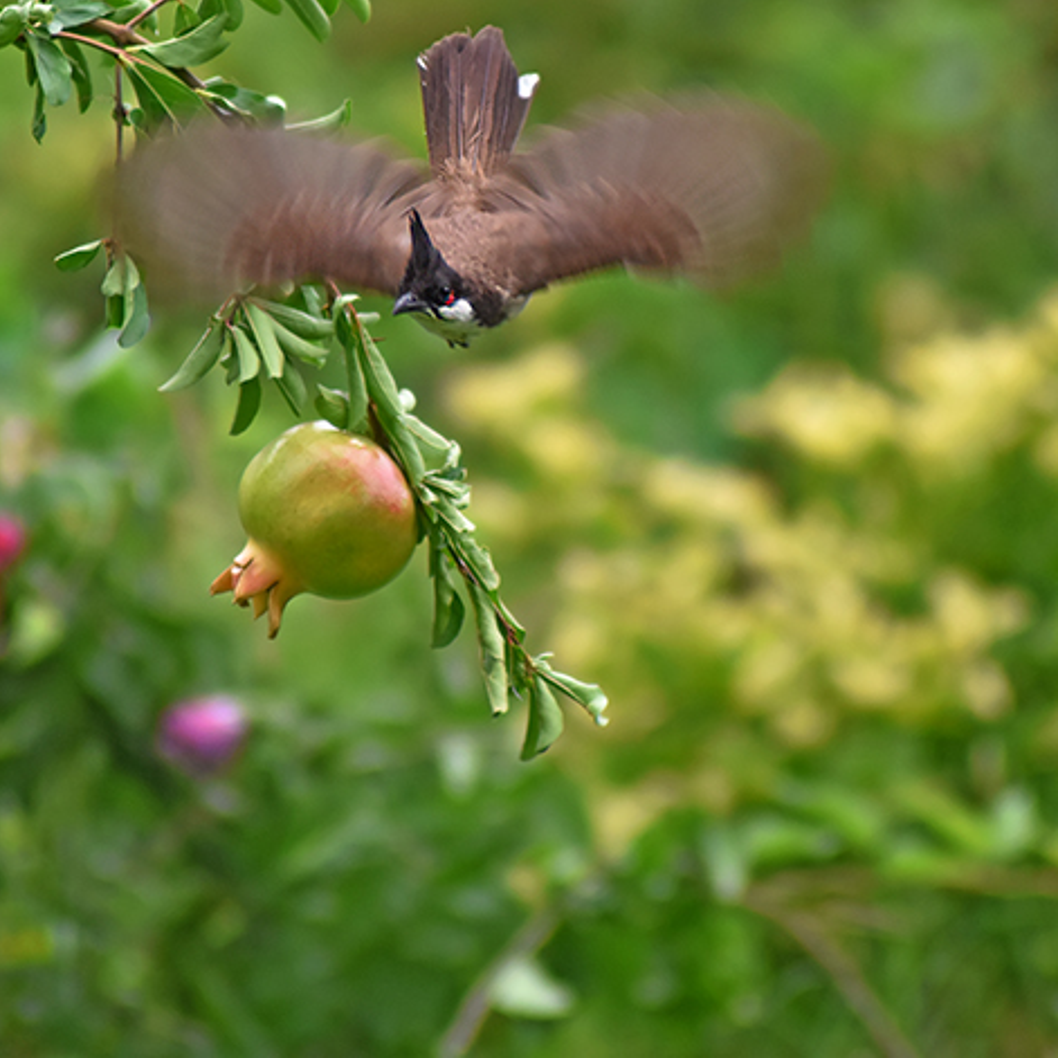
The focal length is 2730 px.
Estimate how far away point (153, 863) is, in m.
1.454
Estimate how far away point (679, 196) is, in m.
1.073
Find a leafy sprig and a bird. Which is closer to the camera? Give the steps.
Leafy sprig: pixel (418, 457), depth ≈ 92.1 cm
Bird: pixel (472, 196), depth ≈ 113.2 cm
Compare the depths: 92.1 < 113.2
Closer: leafy sprig
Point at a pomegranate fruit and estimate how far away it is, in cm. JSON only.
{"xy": [320, 522], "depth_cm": 92.0}
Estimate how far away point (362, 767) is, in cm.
143.6
